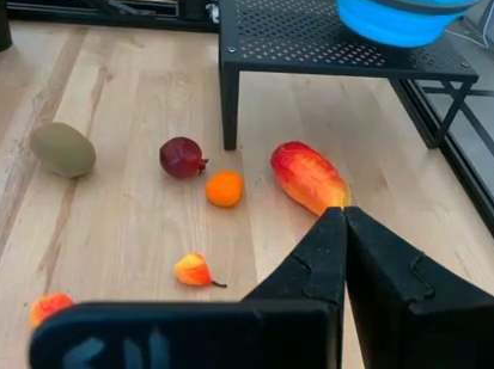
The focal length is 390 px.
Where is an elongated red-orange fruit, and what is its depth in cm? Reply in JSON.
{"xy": [308, 177], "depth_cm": 43.6}
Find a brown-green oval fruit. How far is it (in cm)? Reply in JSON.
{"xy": [63, 148], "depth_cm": 40.7}
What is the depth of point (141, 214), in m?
0.415
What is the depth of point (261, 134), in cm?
54.0
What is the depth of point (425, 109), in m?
0.629
